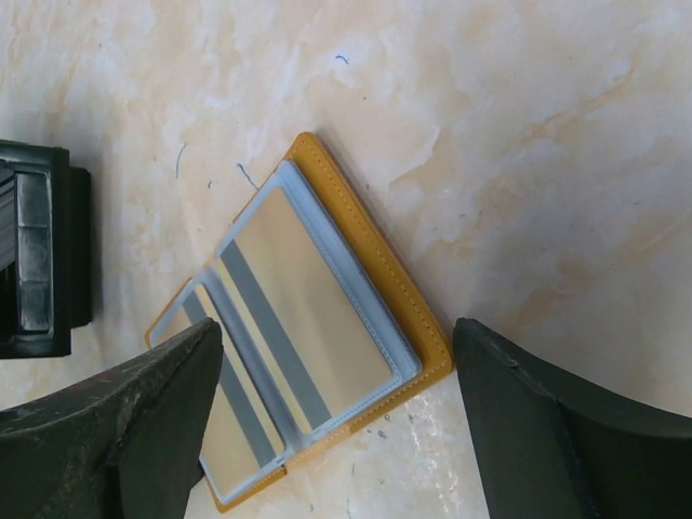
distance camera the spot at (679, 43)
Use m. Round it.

0.11

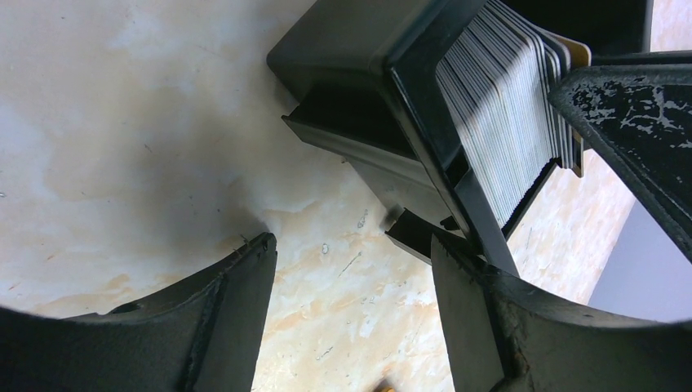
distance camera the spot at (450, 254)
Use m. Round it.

0.12

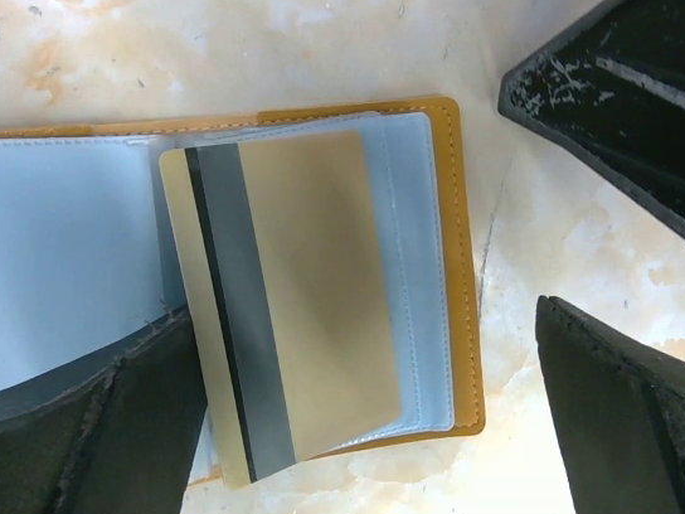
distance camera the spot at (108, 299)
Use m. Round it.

0.14

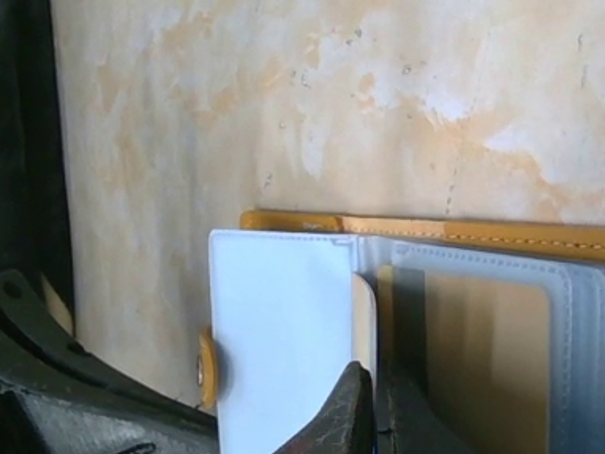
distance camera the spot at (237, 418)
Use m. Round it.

0.21

